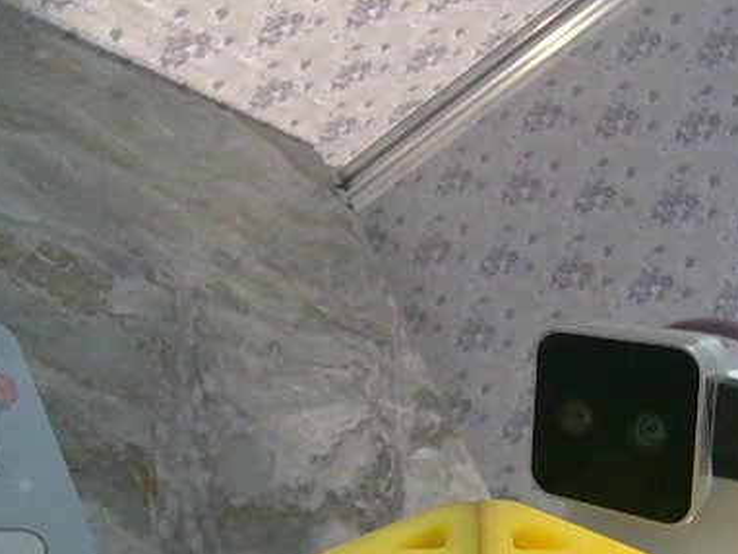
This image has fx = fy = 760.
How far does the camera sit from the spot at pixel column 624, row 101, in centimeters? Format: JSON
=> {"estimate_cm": 79.6}
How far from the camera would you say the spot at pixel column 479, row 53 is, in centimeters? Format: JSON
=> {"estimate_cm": 85.0}
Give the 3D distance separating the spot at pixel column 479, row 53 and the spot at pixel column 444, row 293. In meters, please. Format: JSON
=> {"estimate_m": 0.278}
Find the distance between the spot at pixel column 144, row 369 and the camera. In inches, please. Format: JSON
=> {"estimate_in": 18.5}
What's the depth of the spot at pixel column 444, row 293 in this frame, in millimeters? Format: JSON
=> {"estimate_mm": 884}
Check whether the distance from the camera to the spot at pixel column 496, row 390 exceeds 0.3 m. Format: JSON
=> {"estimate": true}
